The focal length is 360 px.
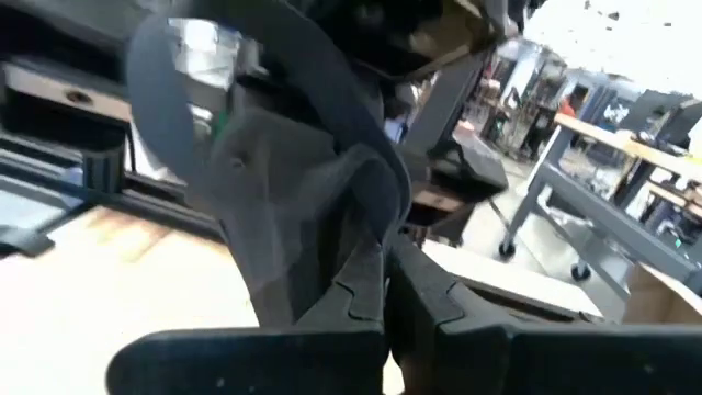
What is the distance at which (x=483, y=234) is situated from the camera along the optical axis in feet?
8.608

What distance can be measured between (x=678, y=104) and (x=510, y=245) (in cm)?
215.3

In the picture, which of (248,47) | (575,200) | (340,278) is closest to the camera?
(340,278)

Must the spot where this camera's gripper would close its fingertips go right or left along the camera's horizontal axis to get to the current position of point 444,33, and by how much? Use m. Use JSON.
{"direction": "right", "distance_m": 0.018}

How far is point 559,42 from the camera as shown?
422.2 cm

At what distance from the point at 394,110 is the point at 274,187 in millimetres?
59

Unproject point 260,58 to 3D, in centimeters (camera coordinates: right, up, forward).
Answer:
(-2.7, 4.1, 10.5)

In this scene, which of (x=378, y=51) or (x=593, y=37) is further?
(x=593, y=37)

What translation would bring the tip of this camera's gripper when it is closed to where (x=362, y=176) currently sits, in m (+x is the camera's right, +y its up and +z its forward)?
(-0.007, 0.025, 0.005)

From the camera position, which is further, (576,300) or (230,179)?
(576,300)

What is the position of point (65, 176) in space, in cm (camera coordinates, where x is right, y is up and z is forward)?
(-36.0, 2.5, 44.4)

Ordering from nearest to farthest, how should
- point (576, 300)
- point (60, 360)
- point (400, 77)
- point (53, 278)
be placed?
1. point (400, 77)
2. point (60, 360)
3. point (53, 278)
4. point (576, 300)

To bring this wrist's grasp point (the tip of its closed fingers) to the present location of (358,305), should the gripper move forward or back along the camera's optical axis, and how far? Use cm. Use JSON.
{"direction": "back", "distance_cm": 4.4}

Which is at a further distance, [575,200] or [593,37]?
[593,37]

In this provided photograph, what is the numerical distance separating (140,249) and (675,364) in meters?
0.452

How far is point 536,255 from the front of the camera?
2.576m

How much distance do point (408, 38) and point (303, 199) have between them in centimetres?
6.0

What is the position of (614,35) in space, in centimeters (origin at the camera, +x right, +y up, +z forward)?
(298.3, 180.2, 396.7)

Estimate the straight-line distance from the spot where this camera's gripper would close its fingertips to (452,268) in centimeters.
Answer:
48.5

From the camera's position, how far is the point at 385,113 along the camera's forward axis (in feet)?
0.440

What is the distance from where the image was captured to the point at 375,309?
0.211 ft

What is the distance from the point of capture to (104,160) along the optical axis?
42.5 cm

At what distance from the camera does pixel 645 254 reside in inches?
52.57

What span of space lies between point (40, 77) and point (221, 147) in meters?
0.047

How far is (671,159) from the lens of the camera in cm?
132.7

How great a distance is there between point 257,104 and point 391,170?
4.7 centimetres

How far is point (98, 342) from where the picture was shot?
0.938ft
